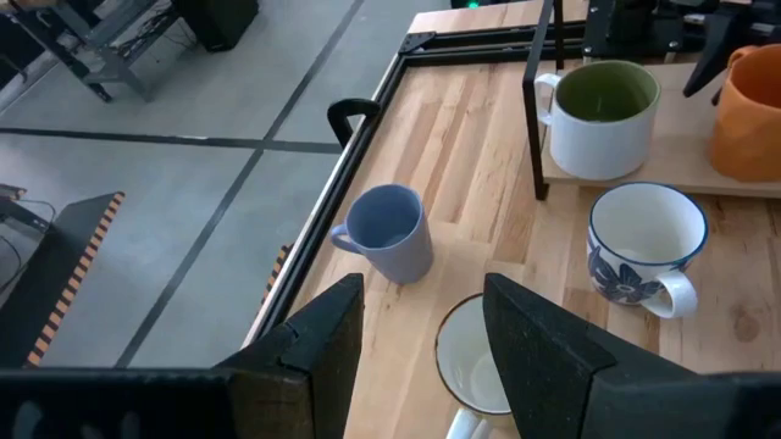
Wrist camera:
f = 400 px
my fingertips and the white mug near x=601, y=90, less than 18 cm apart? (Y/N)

N

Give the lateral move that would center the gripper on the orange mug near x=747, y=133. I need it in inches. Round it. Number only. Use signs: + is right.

12

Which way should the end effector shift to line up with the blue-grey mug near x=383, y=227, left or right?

left

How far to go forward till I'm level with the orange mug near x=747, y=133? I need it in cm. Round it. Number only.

25

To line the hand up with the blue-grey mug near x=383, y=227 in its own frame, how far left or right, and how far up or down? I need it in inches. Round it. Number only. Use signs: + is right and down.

(-1, 4)

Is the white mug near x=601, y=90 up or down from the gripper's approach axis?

up

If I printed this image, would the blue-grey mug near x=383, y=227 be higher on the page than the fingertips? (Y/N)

Y

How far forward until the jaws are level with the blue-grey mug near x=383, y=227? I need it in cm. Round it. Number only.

35

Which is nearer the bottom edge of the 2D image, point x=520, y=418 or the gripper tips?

point x=520, y=418

